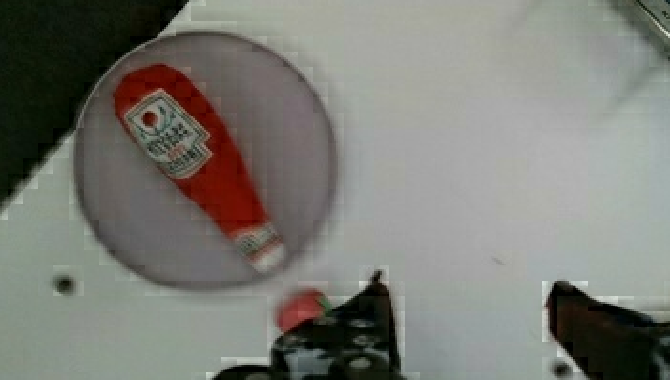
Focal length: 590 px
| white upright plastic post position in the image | not in frame |
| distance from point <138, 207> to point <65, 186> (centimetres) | 5.6 |
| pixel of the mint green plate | mint green plate not found |
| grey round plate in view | true |
